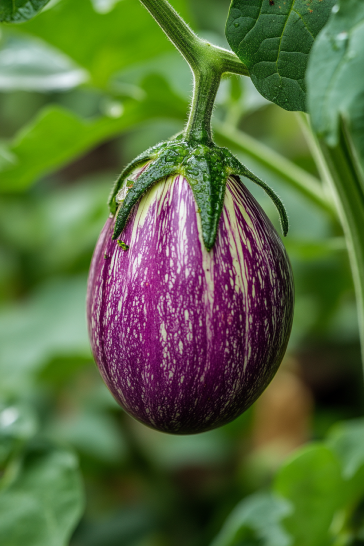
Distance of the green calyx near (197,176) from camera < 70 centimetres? yes
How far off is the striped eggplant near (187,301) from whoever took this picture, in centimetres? About 39.4 centimetres from the camera.
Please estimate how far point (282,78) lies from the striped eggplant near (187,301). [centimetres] Just about 11.0 centimetres.
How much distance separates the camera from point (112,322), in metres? Depth: 0.408 metres.
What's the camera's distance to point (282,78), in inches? That's 15.7 inches.
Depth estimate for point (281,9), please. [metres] Roughly 0.394 metres from the viewpoint.
